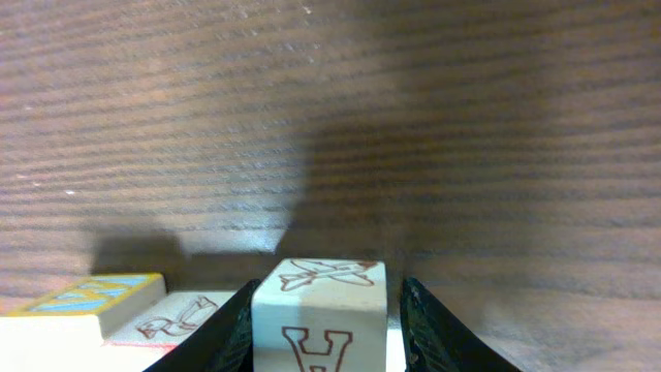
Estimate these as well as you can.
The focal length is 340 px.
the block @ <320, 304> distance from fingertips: 1.9 centimeters
